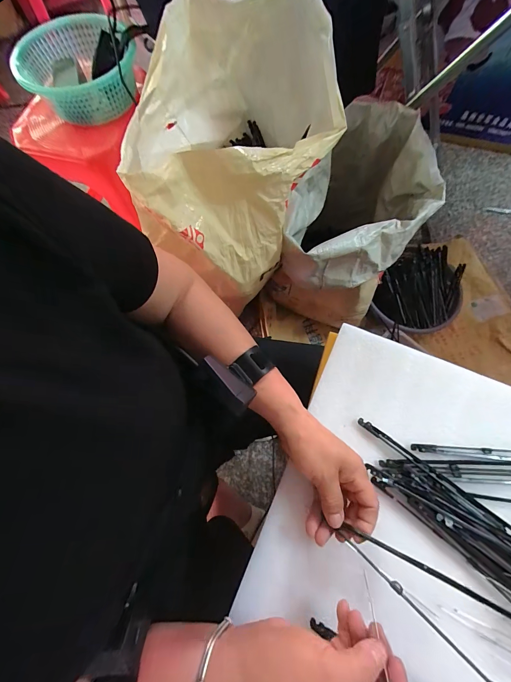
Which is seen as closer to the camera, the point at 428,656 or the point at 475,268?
the point at 428,656

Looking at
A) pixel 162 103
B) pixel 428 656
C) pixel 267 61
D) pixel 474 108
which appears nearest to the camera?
pixel 428 656

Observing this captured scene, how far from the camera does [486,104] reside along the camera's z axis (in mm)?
1018

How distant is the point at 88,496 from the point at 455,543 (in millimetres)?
426

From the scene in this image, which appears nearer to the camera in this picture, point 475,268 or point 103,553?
point 103,553

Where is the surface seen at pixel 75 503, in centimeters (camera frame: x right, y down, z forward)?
(-21.7, 19.6, 34.6)

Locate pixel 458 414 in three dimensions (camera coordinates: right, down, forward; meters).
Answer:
(0.252, 0.091, 0.362)

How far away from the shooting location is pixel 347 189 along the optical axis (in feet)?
2.538

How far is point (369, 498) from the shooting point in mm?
299

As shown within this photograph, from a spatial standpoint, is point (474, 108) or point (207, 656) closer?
point (207, 656)

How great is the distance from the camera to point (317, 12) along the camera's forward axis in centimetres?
43.3

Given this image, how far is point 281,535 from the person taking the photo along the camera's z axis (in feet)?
1.118

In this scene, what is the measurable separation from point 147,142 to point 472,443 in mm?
631

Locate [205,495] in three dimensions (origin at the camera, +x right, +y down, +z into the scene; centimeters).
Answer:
(-7.9, 24.7, 46.1)

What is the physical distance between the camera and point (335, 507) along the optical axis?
0.297m

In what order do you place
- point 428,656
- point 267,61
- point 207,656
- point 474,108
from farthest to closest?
point 474,108 > point 267,61 > point 428,656 > point 207,656

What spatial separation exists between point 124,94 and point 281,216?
43.7cm

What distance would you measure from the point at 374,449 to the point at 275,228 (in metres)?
0.361

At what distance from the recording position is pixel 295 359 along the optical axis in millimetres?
540

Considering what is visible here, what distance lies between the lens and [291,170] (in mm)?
405

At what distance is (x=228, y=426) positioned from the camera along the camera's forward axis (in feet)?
1.475

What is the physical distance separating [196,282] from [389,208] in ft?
1.789

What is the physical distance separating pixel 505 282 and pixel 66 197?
1.242 meters
